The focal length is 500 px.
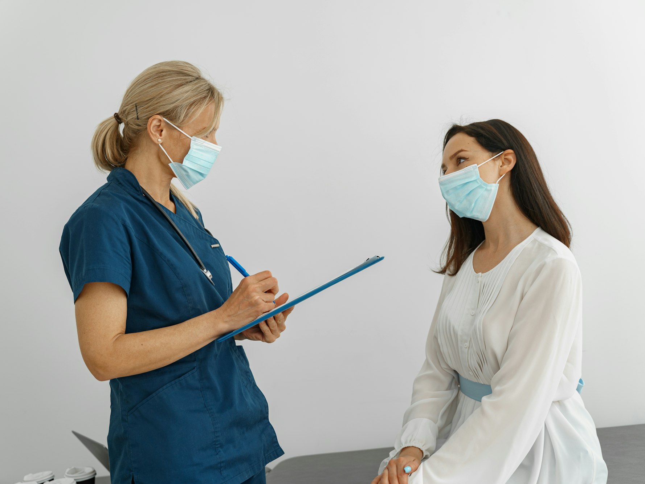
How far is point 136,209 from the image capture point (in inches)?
50.8

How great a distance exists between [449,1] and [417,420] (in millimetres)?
2186

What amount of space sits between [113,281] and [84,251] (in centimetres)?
10

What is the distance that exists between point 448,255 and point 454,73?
51.1 inches

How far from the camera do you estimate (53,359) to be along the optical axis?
103 inches

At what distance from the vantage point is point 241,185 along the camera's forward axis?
8.74 feet

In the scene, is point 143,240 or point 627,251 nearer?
point 143,240

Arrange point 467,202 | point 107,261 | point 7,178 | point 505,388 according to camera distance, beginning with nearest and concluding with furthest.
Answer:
point 107,261, point 505,388, point 467,202, point 7,178

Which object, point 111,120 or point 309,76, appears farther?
point 309,76

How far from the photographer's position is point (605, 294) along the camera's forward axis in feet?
9.21

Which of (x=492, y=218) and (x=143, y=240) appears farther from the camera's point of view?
(x=492, y=218)

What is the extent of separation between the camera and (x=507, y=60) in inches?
108

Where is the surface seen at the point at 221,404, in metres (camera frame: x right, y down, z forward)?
(-0.27, 0.43, 1.33)

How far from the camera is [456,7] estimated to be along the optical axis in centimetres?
271

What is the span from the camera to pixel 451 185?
1.59 metres

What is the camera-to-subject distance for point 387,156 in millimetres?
2703

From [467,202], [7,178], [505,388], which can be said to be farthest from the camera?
[7,178]

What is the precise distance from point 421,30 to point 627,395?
2.31 m

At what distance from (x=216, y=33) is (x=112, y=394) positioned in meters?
1.97

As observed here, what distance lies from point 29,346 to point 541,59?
3.12 meters

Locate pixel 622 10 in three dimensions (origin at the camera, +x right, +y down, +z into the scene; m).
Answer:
(1.62, -1.25, 2.76)

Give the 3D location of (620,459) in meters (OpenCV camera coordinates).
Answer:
(1.27, 0.93, 2.18)

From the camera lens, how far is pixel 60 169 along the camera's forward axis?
2600mm
